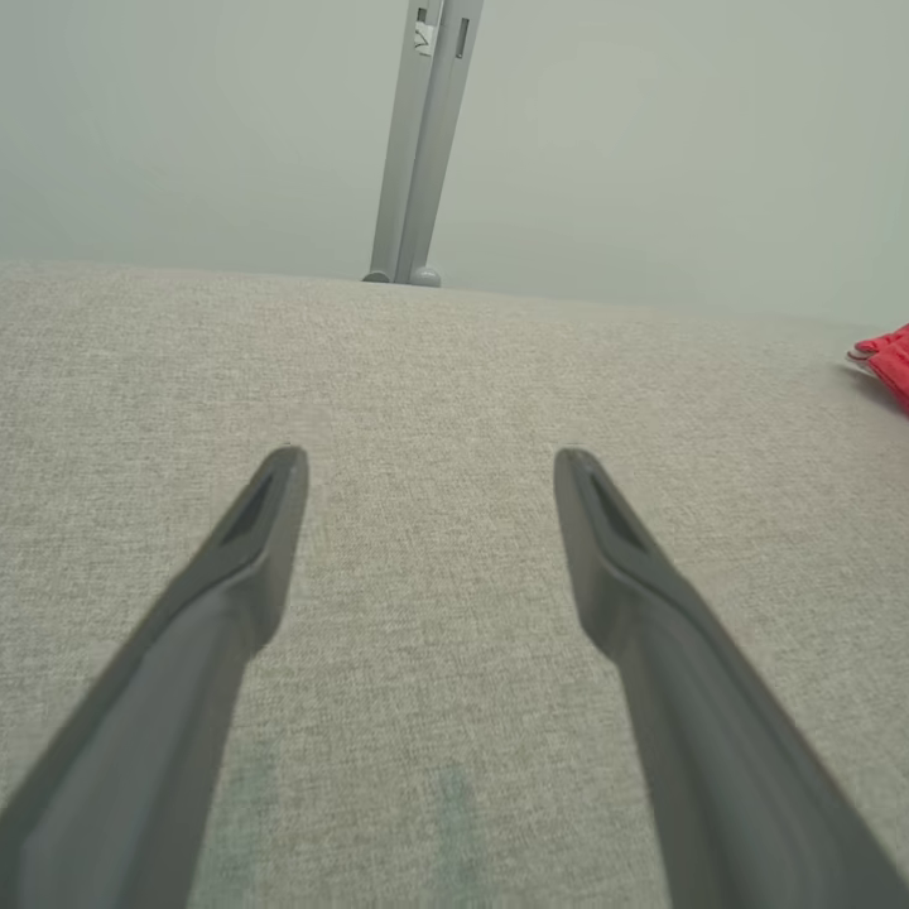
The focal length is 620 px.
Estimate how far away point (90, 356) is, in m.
0.252
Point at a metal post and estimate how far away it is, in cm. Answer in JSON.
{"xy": [424, 138], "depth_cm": 65.1}
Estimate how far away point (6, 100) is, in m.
0.528
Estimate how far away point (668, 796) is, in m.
0.063
